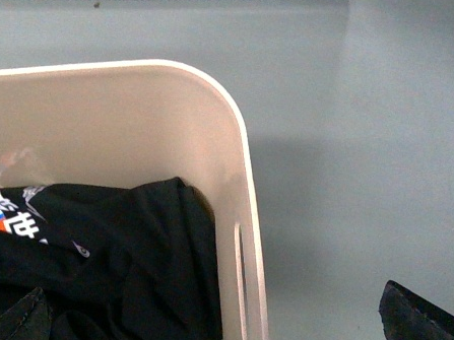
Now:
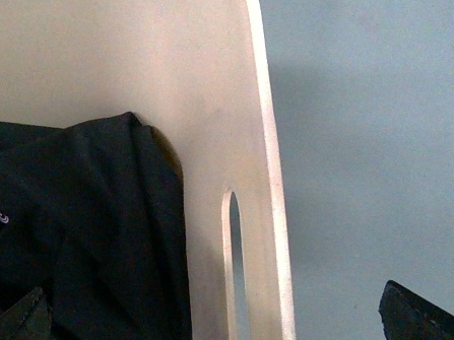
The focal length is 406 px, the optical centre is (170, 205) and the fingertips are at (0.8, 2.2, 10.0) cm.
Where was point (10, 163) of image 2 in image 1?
[96, 213]
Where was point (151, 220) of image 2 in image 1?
[193, 251]
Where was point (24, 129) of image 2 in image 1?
[104, 190]
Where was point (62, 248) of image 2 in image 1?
[130, 272]
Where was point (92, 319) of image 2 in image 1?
[151, 322]
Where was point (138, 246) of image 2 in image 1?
[184, 269]
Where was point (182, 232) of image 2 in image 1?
[214, 259]
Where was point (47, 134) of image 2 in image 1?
[119, 193]
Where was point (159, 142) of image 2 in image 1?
[198, 197]
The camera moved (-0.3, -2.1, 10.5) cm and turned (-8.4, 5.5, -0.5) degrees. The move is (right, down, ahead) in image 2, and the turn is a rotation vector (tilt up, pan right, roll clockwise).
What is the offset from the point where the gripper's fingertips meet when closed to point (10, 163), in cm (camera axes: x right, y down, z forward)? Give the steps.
Same point in image 1: (96, 213)
Lens distortion: small
With the camera's turn undone = (96, 213) rotated by (8.4, -5.5, 0.5) degrees = (54, 152)
Parallax in x = 54 − 10 = 44 px
Pixels from centre = 54 − 170 = -116 px
Depth = (focal length × move right − pixels from centre × move ahead) ÷ parallax = (406 × (-0.3) − (-116) × 10.5) ÷ 44 = (-121.8 − (-1218)) ÷ 44 = 1096.2 ÷ 44 = 24.9 cm
Right of the camera = (x − centre x) × depth ÷ focal length = (10 − 170) × 24.9 ÷ 406 = -9.8 cm
Down from the camera = (y − centre y) × depth ÷ focal length = (163 − 205) × 24.9 ÷ 406 = -2.6 cm
Offset = (right, down, depth) − fingertips = (-9.8, -2.6, 24.9) − (0.8, 2.2, 10.0) = (-10.6, -4.8, 14.9) cm
Between the fingers? no
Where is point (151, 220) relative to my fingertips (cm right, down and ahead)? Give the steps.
Same point in image 1: (193, 251)
Lens distortion: small
With the camera's turn undone = (193, 251) rotated by (8.4, -5.5, 0.5) degrees = (154, 191)
Parallax in y = 191 − 220 = -29 px
Pixels from centre = 191 − 205 = -14 px
Depth = (focal length × move down − pixels from centre × move ahead) ÷ parallax = (406 × (-2.1) − (-14) × 10.5) ÷ (-29) = (-852.6 − (-147)) ÷ (-29) = -705.6 ÷ (-29) = 24.3 cm
Right of the camera = (x − centre x) × depth ÷ focal length = (151 − 170) × 24.3 ÷ 406 = -1.1 cm
Down from the camera = (y − centre y) × depth ÷ focal length = (220 − 205) × 24.3 ÷ 406 = 0.9 cm
Offset = (right, down, depth) − fingertips = (-1.1, 0.9, 24.3) − (0.8, 2.2, 10.0) = (-1.9, -1.3, 14.3) cm
Between the fingers? no
